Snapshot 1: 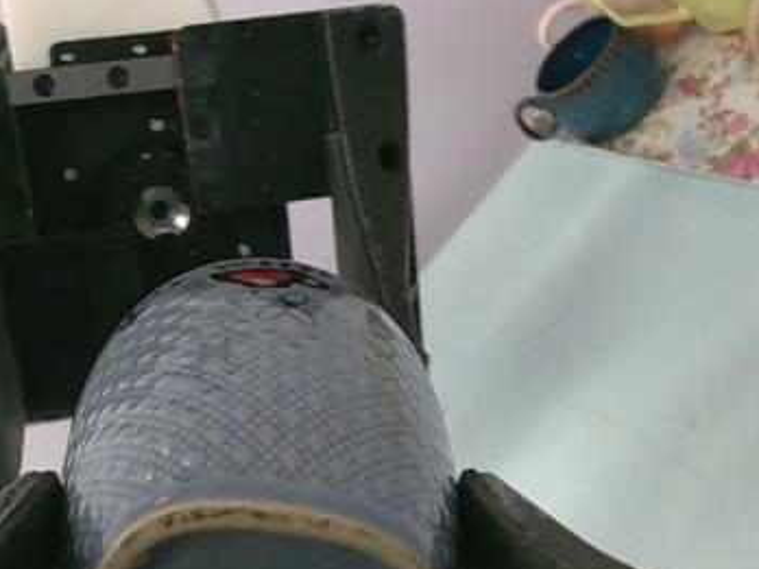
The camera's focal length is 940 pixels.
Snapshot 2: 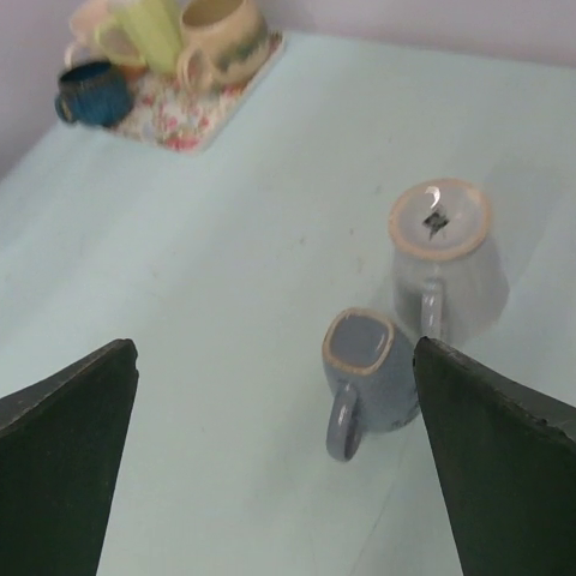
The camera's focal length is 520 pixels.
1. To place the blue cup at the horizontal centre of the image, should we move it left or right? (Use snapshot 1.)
Left
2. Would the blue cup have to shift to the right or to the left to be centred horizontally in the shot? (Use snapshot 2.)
Right
